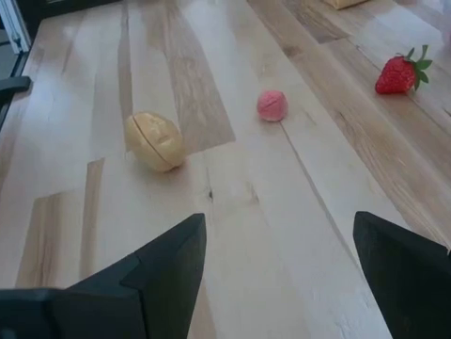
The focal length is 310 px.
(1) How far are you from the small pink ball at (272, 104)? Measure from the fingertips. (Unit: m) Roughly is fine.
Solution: approx. 0.18 metres
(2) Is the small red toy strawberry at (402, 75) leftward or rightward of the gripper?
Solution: right
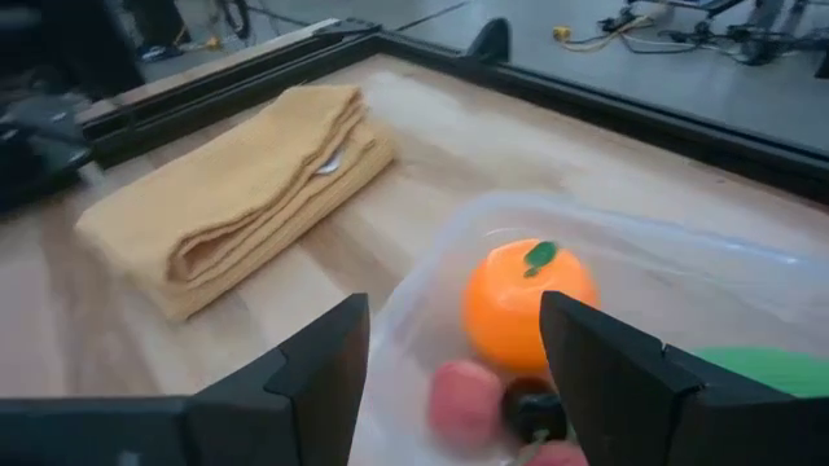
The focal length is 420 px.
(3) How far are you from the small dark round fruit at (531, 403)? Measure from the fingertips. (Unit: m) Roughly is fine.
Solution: approx. 0.06 metres
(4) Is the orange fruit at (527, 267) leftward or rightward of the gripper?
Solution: right
